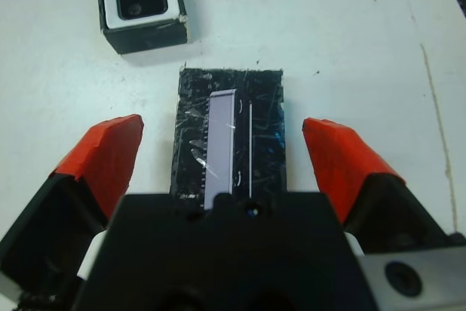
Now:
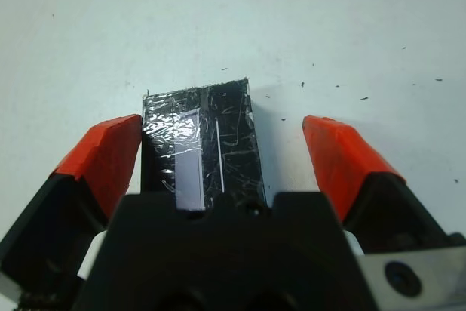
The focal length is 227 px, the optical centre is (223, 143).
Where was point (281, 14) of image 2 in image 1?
out of view
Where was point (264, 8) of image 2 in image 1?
out of view
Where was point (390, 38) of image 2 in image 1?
out of view
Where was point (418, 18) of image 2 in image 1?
out of view
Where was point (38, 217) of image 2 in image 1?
on the gripper
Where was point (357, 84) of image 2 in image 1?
out of view
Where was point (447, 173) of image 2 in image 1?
out of view
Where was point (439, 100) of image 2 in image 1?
out of view
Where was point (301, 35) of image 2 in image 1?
out of view
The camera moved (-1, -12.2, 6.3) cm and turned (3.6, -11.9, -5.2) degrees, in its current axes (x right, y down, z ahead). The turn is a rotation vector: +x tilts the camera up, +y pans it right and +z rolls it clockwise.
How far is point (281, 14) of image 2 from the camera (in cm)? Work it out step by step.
Same point in image 1: out of view, so can't triangulate
Estimated depth: about 13.4 cm
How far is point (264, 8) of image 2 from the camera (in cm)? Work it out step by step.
Same point in image 1: out of view, so can't triangulate
Estimated depth: about 13.8 cm
